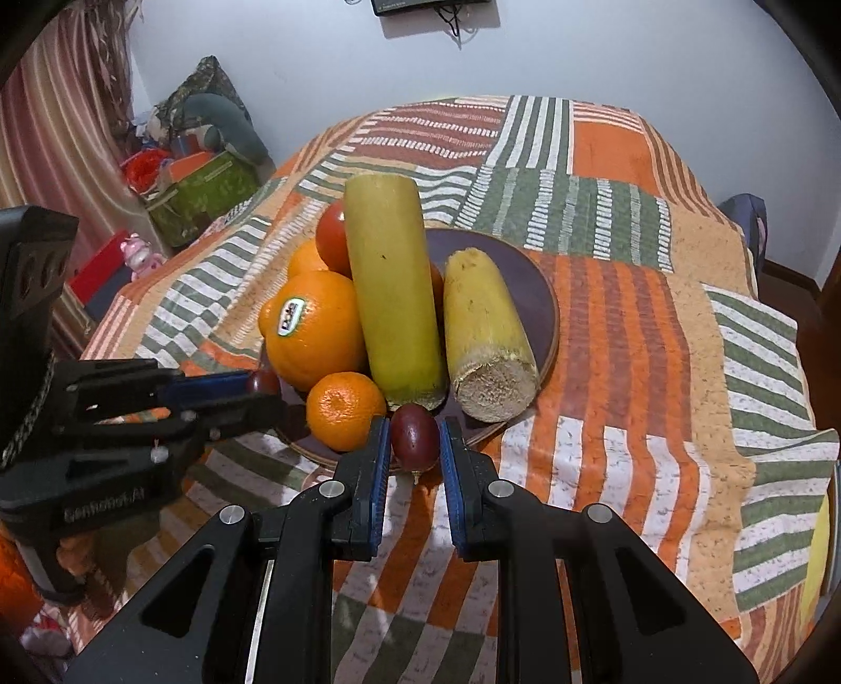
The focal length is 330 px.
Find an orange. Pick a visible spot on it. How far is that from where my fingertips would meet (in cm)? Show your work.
Where the fingertips would meet: at (413, 438), depth ≈ 12.9 cm
Orange: at (342, 404), depth ≈ 13.8 cm
Ahead = object depth - fingertip depth = 13.8 - 12.9 = 0.9 cm
Right of the fingertips ≈ -3.1 cm
Down from the fingertips ≈ -1.2 cm
Total distance = sqrt(ahead^2 + right^2 + down^2) = sqrt(0.9^2 + (-3.1)^2 + (-1.2)^2) = 3.4 cm
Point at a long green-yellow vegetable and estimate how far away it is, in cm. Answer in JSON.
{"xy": [383, 219], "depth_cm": 13.0}
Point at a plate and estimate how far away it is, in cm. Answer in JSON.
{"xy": [532, 293], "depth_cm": 18.0}
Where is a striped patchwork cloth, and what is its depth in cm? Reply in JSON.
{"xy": [673, 412], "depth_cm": 12.5}
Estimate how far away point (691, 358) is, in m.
0.14
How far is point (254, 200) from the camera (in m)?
0.44
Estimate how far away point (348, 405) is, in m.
0.14
